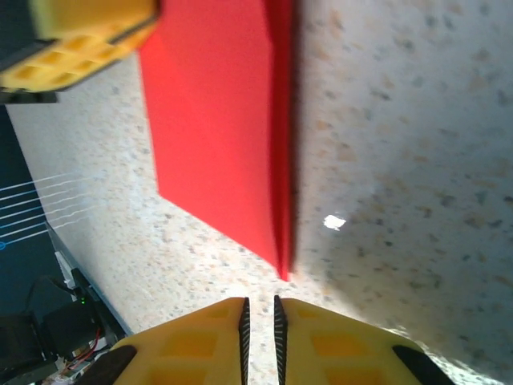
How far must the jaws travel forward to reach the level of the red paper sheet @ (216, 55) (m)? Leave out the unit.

0.042

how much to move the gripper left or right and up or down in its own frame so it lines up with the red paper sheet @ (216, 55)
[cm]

left by 1.5, up by 6.8

